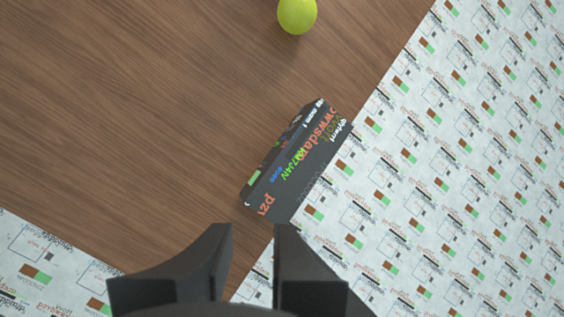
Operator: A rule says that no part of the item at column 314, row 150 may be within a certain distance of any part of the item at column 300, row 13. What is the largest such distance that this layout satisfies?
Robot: About 7.7 cm
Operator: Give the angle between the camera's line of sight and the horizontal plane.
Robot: About 76°
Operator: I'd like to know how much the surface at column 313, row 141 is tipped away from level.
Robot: About 0°
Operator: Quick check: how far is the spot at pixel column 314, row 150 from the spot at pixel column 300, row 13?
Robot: About 13.9 cm
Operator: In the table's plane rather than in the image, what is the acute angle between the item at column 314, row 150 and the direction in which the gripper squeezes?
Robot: About 55°
